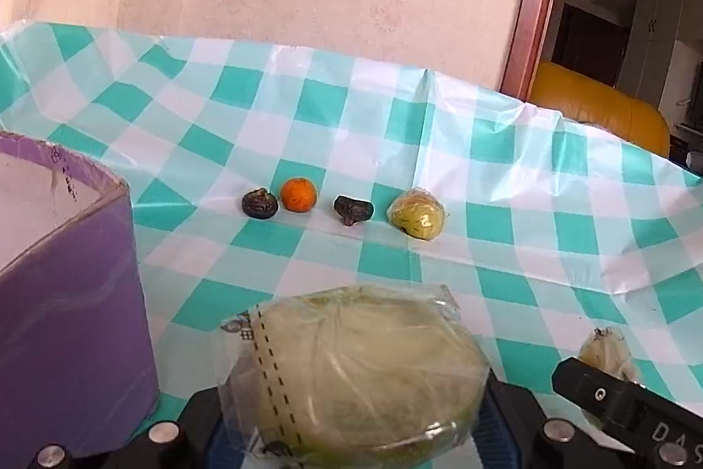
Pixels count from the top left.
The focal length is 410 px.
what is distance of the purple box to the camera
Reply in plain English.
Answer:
In camera coordinates, the purple box has a depth of 95 mm.
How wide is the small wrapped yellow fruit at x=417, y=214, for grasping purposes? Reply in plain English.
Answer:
A grasp on the small wrapped yellow fruit at x=417, y=214 requires a jaw opening of about 60 mm.
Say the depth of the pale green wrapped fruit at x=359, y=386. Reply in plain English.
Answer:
Along the camera's viewing axis, the pale green wrapped fruit at x=359, y=386 is 92 mm out.
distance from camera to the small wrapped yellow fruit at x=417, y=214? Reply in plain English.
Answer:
In this image, the depth of the small wrapped yellow fruit at x=417, y=214 is roughly 430 mm.
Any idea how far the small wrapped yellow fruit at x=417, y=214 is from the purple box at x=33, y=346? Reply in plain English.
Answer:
Measured point to point, the small wrapped yellow fruit at x=417, y=214 and the purple box are 377 mm apart.
